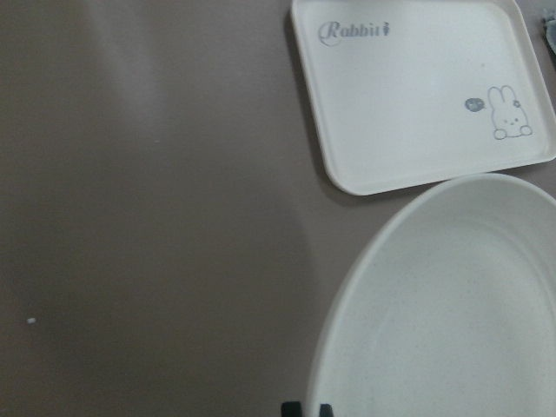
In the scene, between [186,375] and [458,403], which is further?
[186,375]

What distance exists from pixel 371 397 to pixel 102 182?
0.819ft

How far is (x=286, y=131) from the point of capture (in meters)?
0.37

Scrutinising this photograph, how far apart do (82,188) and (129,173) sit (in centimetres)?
3.7

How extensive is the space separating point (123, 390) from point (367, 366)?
7.88 inches

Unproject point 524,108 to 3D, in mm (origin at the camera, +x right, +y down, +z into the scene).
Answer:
(289, -121, 474)

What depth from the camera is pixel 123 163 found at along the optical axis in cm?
32.4

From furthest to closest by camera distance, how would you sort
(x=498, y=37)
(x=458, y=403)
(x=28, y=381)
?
(x=498, y=37)
(x=28, y=381)
(x=458, y=403)

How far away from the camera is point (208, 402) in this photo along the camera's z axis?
308mm

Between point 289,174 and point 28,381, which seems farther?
point 289,174

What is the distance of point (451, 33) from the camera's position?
46.1cm

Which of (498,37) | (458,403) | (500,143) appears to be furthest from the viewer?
(498,37)

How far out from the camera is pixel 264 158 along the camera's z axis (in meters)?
0.36

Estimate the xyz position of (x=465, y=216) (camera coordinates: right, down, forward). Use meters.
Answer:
(0.090, 0.003, 0.196)

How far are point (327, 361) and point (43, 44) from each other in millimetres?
326

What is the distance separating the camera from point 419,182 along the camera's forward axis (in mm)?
398

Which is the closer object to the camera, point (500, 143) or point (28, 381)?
point (28, 381)

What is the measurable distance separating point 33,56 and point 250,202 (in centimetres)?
20.8

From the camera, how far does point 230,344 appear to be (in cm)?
32.2

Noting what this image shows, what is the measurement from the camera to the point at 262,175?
358 mm

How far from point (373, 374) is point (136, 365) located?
0.638 ft

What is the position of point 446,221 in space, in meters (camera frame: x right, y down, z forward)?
(0.080, 0.005, 0.191)

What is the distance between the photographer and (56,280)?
29.3cm
